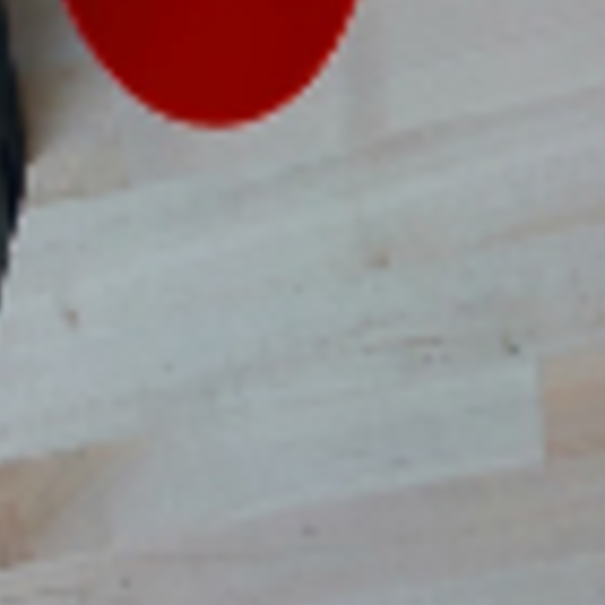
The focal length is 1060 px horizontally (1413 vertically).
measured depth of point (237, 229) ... 37.0 cm.
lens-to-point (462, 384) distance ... 39.3 cm.
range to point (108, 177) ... 36.3 cm.
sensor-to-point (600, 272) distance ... 37.7 cm.
